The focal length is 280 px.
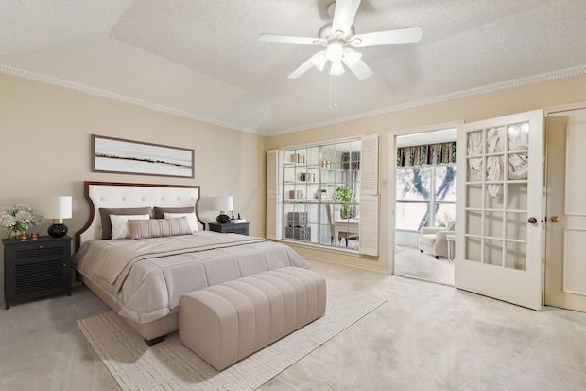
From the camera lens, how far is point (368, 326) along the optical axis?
2.60 metres

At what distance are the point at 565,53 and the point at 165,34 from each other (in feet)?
13.6

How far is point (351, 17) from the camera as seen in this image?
6.66 ft

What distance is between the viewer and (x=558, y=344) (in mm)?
2307

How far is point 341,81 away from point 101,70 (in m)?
3.17

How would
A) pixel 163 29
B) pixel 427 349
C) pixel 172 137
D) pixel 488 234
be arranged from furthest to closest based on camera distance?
1. pixel 172 137
2. pixel 488 234
3. pixel 163 29
4. pixel 427 349

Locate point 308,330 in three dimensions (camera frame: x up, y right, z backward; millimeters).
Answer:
(-1198, 139, -2484)

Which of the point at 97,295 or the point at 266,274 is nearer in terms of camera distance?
the point at 266,274

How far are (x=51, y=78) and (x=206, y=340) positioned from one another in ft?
12.2

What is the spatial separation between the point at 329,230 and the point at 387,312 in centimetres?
280

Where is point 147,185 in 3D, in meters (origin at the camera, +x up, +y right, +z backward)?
(0.16, -2.23, -4.27)

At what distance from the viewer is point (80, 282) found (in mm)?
3629

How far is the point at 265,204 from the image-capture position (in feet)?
20.4

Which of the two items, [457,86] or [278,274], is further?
[457,86]

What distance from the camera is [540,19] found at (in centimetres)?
256

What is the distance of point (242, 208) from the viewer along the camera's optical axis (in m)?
5.80

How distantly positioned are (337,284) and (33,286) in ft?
11.5

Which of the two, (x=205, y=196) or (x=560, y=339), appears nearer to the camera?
(x=560, y=339)

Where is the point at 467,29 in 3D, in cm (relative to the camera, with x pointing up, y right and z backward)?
(166, 175, -279)

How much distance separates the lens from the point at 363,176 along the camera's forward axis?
469cm

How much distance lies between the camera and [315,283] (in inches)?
103

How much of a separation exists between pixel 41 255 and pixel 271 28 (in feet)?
11.3

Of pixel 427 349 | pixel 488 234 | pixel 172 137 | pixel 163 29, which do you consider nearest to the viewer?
pixel 427 349
